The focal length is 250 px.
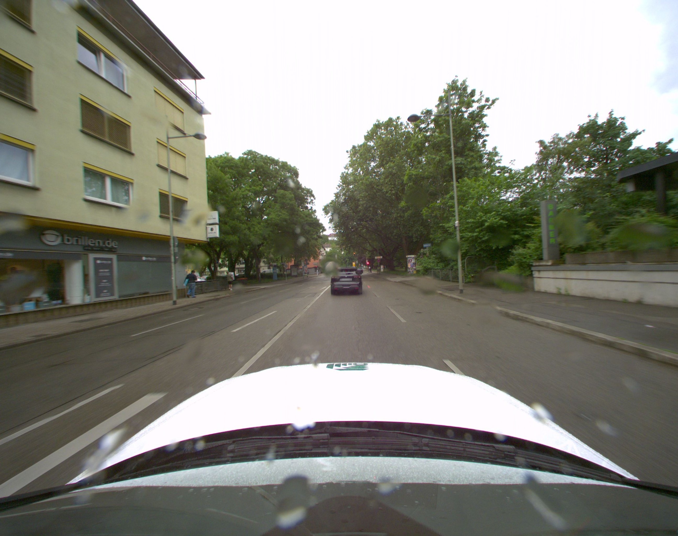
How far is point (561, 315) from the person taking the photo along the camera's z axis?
6.57 m

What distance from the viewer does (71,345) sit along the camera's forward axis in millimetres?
6357

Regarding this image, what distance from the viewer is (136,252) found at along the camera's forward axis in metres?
13.8

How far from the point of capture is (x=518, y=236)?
15.3m

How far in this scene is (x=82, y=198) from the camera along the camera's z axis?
10517mm

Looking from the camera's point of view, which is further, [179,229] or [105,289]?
[179,229]

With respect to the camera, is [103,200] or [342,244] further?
[342,244]

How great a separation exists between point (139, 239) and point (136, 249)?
631mm

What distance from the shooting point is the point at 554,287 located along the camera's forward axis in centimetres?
1026

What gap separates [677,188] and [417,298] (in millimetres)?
9354

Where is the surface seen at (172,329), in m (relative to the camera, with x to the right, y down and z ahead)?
(-4.95, 1.80, 7.34)

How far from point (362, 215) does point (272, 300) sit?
1083 inches

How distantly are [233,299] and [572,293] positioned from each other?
15975mm

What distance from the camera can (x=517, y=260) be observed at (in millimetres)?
11786

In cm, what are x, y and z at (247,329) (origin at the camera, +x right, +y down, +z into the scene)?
(-252, 163, 667)

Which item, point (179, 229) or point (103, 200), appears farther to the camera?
point (179, 229)

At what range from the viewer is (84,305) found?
11260 mm

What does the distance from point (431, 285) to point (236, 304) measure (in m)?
12.1

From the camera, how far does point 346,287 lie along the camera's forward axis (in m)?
13.7

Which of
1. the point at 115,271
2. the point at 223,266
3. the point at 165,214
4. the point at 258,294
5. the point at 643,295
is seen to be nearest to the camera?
the point at 643,295

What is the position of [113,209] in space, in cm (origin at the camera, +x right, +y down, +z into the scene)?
(-1066, -259, 1173)

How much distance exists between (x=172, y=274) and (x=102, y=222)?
3.52m

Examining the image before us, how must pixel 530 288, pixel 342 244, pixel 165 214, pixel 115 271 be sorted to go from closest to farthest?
pixel 530 288, pixel 115 271, pixel 165 214, pixel 342 244
